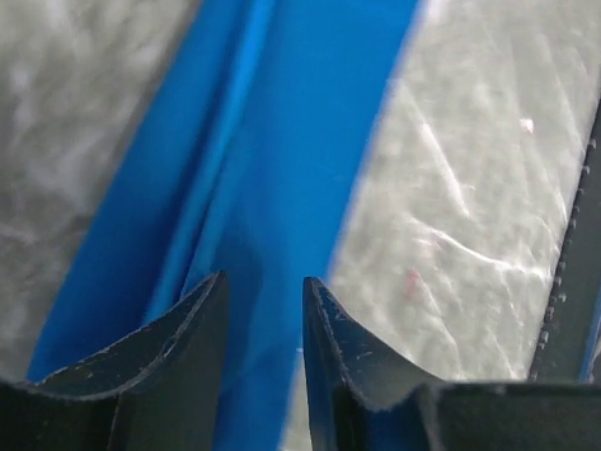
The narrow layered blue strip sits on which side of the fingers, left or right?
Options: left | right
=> left
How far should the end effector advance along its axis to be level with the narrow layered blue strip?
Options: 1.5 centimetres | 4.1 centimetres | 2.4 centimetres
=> 4.1 centimetres
